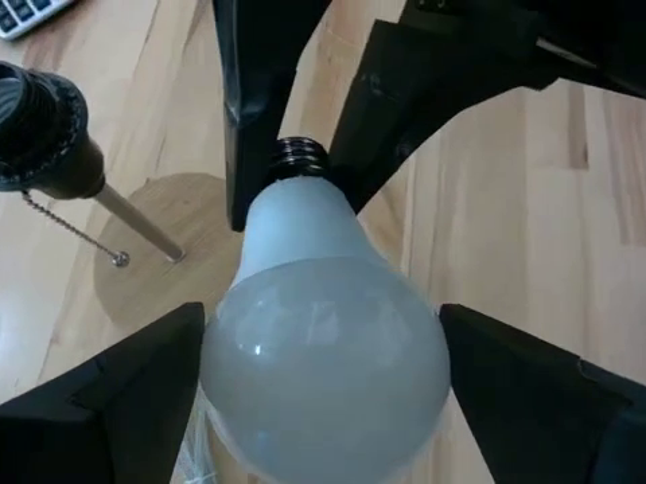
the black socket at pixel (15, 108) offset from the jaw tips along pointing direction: 6.6 cm
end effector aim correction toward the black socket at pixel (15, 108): 10.7 cm left and 4.9 cm up
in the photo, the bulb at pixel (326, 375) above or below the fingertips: below
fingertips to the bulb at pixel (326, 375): 2.7 cm
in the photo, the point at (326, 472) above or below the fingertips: below
